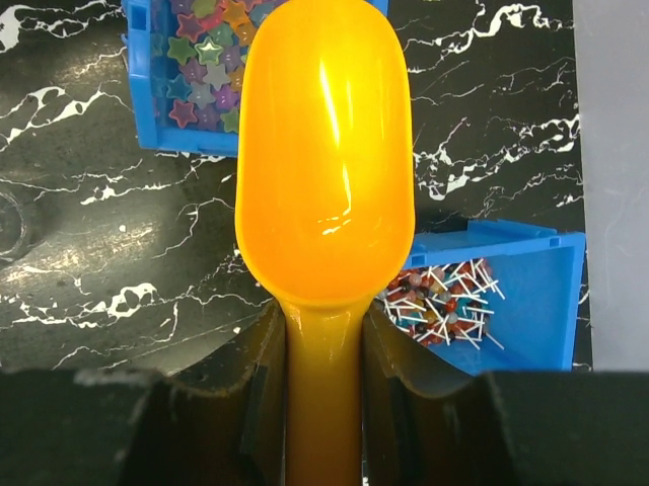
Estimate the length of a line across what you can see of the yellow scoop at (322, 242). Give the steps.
Real span ≈ 5.3 cm
Endpoints: (238, 242), (411, 242)
Span in pixels = 411 - 238 = 173 px
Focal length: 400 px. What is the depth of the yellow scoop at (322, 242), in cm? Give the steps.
Distance from the camera = focal length * real span / span in pixels = 400 * 5.3 / 173 = 12.3 cm
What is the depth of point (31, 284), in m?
0.32
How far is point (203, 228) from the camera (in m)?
0.35
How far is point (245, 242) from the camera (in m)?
0.12
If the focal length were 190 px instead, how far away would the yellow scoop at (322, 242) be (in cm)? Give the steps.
Distance from the camera = focal length * real span / span in pixels = 190 * 5.3 / 173 = 5.8 cm
